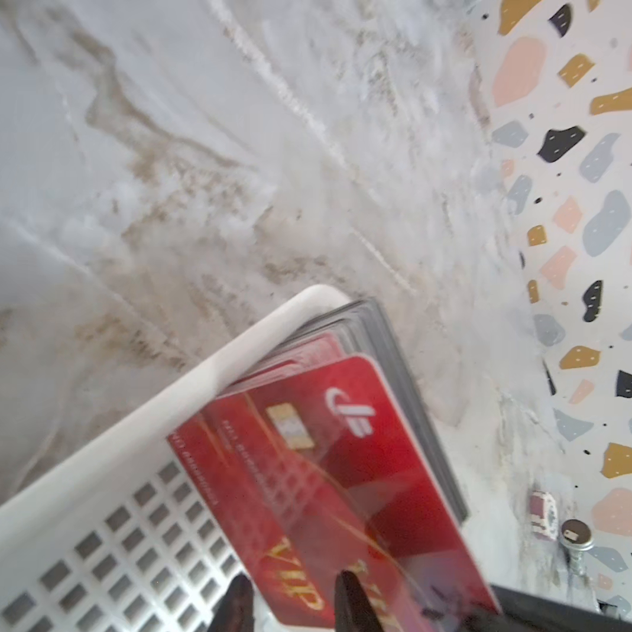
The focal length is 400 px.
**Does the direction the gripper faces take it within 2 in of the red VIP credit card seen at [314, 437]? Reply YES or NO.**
YES.

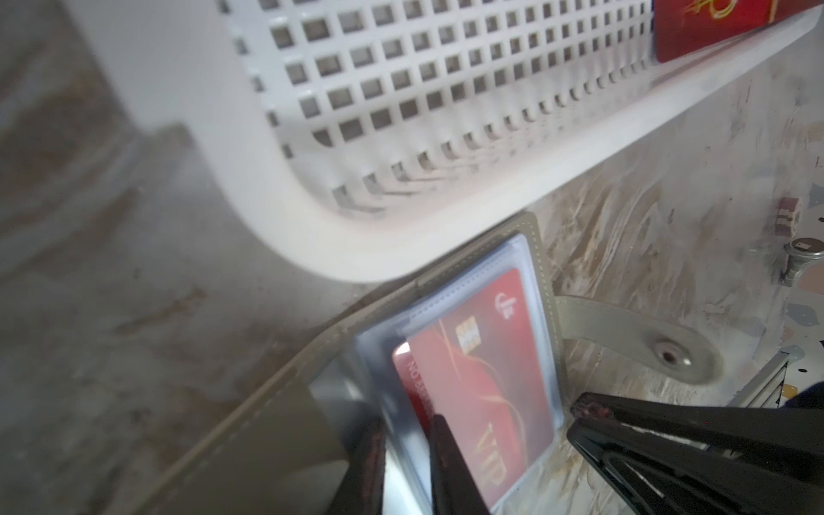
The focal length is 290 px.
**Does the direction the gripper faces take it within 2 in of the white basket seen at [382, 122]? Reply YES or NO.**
NO.

